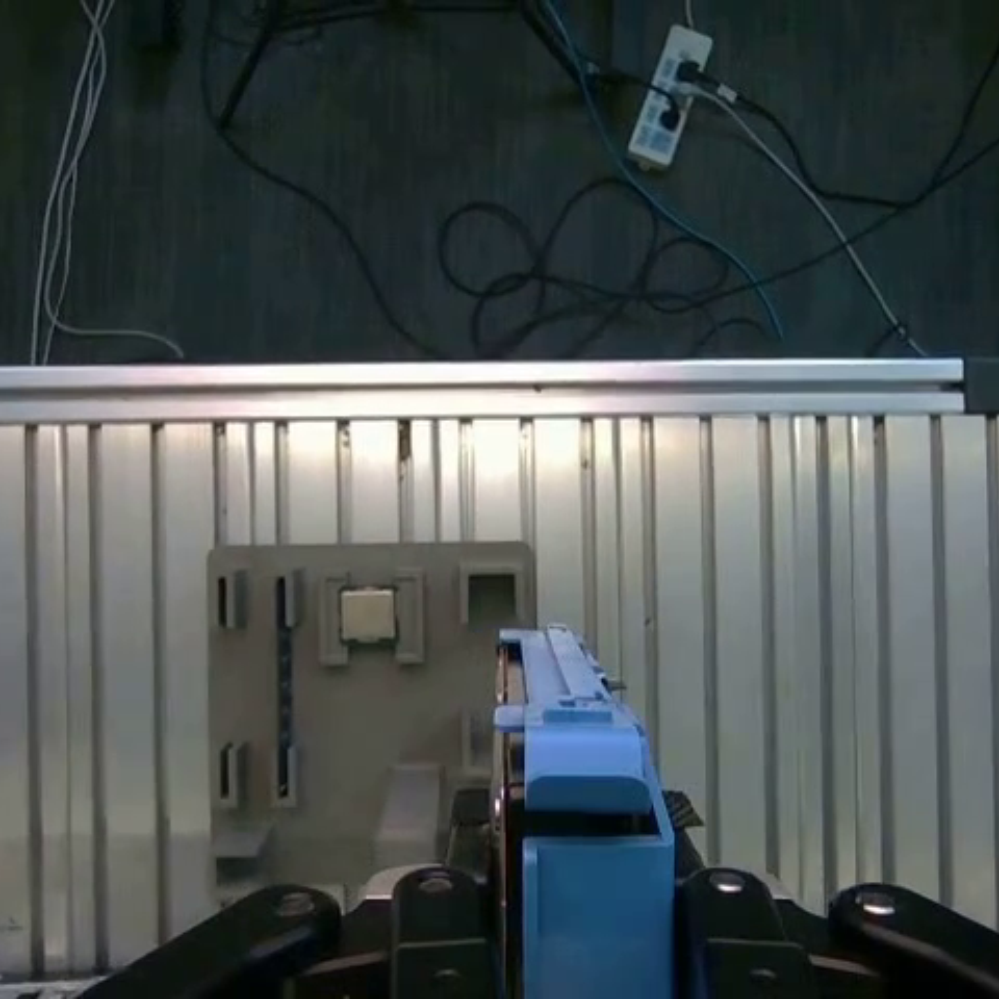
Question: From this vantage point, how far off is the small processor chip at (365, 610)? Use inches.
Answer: 20.3in

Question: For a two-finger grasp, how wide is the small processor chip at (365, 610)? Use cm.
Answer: 3.4cm

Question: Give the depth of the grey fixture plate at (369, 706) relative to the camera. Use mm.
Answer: 528mm

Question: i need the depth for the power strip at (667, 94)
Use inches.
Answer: 54.2in

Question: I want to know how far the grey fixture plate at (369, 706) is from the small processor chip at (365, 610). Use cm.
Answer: 6.4cm

